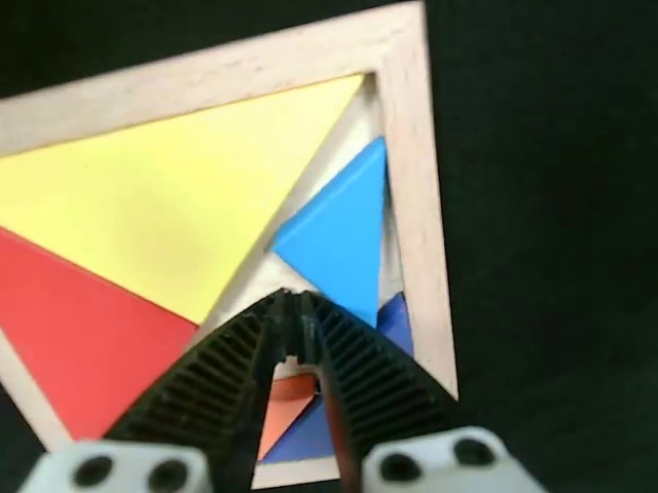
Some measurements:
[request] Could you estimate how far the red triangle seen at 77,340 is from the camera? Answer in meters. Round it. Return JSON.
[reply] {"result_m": 0.12}
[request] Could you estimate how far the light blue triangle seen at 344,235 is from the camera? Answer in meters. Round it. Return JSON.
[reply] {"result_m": 0.11}
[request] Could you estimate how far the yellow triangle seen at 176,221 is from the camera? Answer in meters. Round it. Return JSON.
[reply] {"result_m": 0.11}
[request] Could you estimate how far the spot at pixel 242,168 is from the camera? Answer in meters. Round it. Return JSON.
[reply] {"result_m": 0.10}
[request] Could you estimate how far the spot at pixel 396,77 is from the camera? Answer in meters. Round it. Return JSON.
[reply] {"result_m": 0.09}
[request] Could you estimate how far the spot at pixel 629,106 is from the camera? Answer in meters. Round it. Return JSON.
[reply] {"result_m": 0.10}
